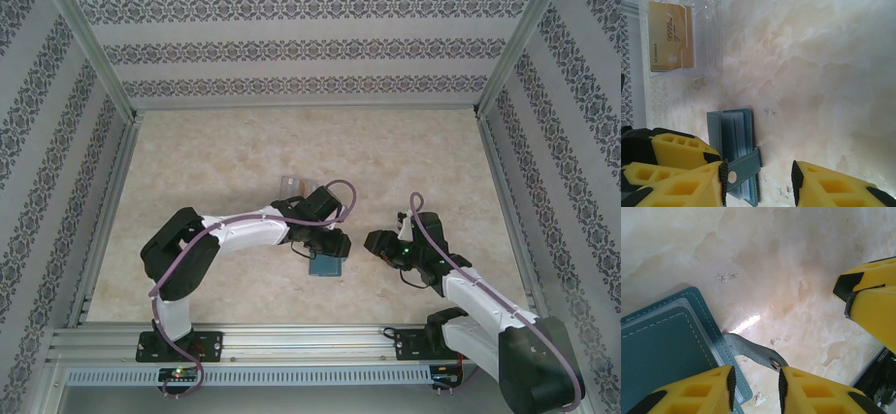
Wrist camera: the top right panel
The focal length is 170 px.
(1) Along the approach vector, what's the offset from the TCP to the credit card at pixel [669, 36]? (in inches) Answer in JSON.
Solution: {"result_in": 7.5}
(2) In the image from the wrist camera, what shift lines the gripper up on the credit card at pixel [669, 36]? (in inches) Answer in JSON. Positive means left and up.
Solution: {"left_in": 5.0, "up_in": 2.2}
